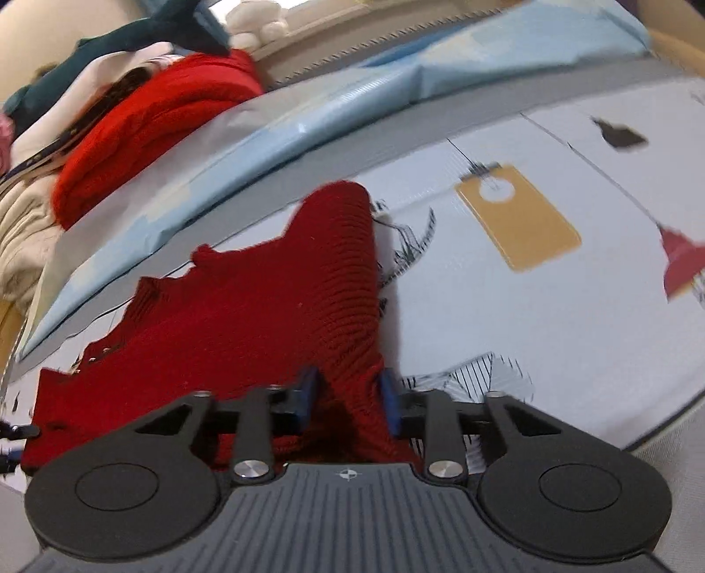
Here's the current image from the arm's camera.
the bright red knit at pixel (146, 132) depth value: 19in
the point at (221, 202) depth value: 18in
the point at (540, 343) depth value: 6in
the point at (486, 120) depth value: 12in
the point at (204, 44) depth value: 21in
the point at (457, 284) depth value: 8in
